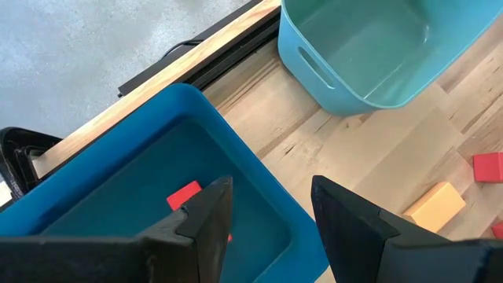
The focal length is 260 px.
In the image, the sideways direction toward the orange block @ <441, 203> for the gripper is right.
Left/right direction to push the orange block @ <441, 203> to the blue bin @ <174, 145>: left.
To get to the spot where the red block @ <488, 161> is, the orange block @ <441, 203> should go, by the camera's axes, 6 centimeters to the right, 4 centimeters up and 1 centimeter forward.
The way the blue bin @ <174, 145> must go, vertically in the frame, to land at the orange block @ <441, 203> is down.
